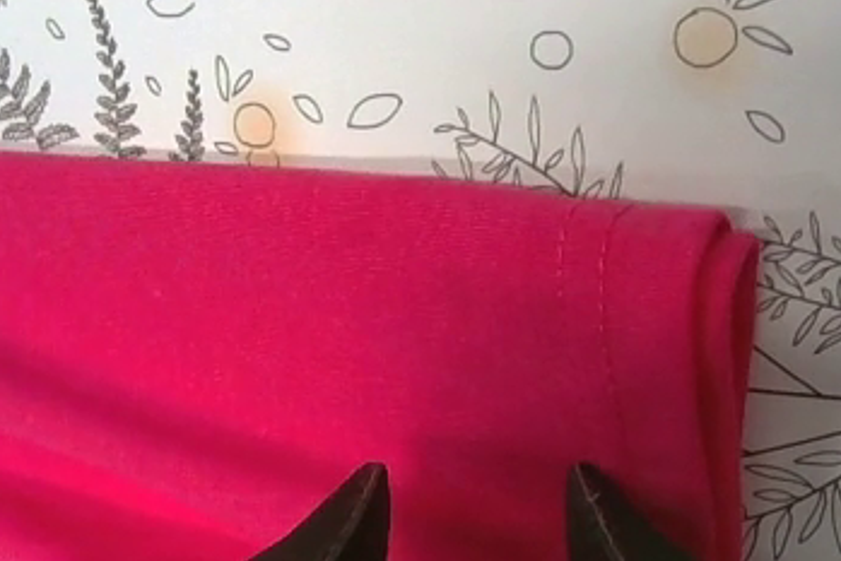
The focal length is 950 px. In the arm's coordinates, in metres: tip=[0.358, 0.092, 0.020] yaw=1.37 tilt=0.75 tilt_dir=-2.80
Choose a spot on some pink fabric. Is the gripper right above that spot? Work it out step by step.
Pink fabric: pixel (27, 391)
Where the gripper would land: (491, 474)
Gap right in the image ≈ -0.102 m
Gap up in the image ≈ 0.003 m
Image right, in the arm's axes = (cos(yaw), sin(yaw)) = (cos(1.37), sin(1.37)) = (0.199, 0.980)
Image up, in the arm's axes = (-sin(yaw), cos(yaw)) = (-0.980, 0.199)
Move = gap right × image right + gap up × image up = -0.102 × (0.199, 0.980) + 0.003 × (-0.980, 0.199) = (-0.023, -0.099) m
New position = tip + move = (0.358, 0.092) + (-0.023, -0.099) = (0.335, -0.007) m
Distance to move = √((-0.023)² + (-0.099)²) = 0.102 m
Lined up (within 0.02 m)? 0.102 ≥ 0.02, so no
